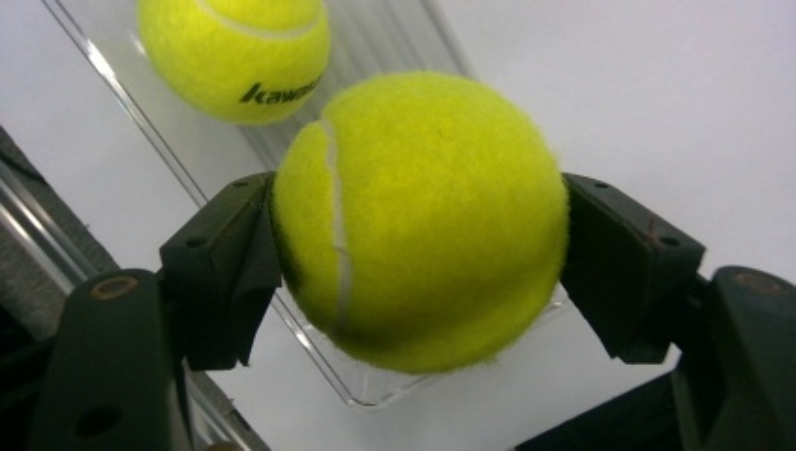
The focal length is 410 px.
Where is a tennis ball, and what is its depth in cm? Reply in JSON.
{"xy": [421, 205], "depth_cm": 7.5}
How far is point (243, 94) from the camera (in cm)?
14.6
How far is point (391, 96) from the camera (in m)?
0.086
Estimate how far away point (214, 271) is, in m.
0.072
